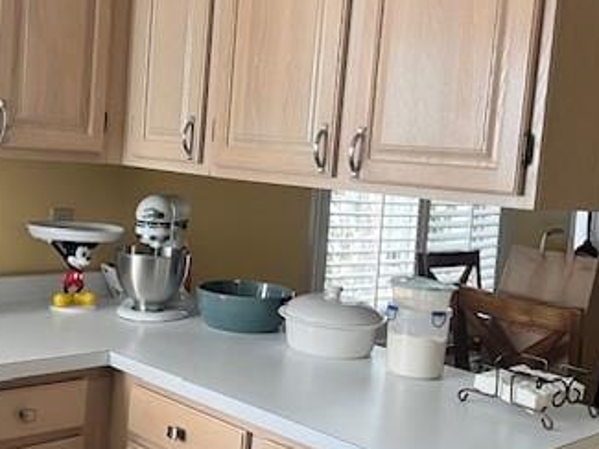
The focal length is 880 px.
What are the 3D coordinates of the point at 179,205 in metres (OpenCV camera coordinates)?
(-0.35, -0.06, 2.55)

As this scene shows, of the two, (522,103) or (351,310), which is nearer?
(522,103)

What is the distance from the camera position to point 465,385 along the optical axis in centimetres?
203

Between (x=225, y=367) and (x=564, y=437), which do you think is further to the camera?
(x=225, y=367)

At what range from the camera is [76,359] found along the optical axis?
2.05m

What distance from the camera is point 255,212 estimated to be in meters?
3.29

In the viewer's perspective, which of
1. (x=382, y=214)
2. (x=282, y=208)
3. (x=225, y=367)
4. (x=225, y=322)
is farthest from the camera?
(x=382, y=214)

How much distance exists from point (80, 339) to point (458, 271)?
3413mm

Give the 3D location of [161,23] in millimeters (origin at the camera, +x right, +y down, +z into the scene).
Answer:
(-397, -579, 2537)

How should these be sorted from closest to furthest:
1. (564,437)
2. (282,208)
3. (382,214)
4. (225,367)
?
(564,437) < (225,367) < (282,208) < (382,214)

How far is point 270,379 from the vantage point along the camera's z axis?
6.43 feet

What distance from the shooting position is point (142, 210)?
2492 mm

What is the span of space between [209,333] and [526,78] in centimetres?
109

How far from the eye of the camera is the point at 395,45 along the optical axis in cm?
202

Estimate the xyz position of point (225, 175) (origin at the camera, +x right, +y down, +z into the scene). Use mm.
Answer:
(-201, -133, 2406)

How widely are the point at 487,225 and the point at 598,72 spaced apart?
362 cm

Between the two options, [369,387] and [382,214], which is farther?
[382,214]

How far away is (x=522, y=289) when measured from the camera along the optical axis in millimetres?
2912

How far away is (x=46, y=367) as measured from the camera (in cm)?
200

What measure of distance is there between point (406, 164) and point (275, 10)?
1.91 ft

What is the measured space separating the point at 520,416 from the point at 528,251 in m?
1.23

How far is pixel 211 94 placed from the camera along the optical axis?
2.43 meters

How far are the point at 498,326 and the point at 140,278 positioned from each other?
3.65 ft
